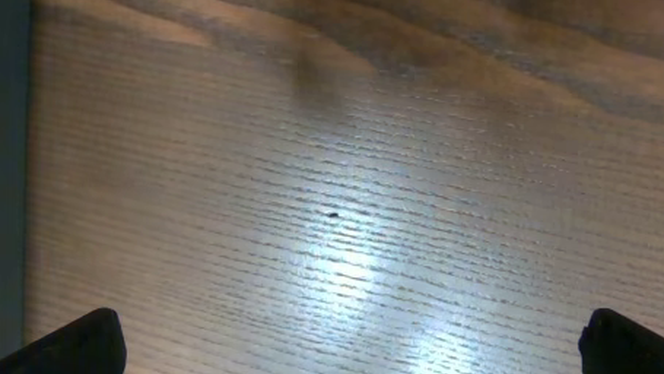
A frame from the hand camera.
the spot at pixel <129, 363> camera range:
0.219 metres
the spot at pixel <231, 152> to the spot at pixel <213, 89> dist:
0.024 metres
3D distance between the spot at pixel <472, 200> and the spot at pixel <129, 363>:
0.168 metres
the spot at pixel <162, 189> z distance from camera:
0.193 metres
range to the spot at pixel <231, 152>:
0.183 metres
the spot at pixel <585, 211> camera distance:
0.166 metres
